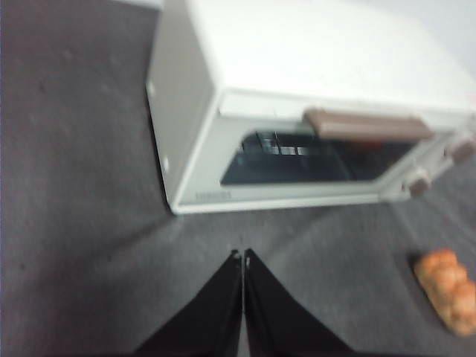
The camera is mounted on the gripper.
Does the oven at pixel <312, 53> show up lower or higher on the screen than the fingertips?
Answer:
Higher.
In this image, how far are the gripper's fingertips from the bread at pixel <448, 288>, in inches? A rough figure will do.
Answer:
16 inches.
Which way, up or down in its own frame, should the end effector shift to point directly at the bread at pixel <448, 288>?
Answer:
Down.
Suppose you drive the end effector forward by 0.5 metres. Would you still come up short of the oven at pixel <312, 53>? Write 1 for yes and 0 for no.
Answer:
0
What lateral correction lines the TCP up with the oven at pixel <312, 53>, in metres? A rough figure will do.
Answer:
0.06 metres right.
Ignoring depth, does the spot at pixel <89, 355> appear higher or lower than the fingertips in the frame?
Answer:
Lower.
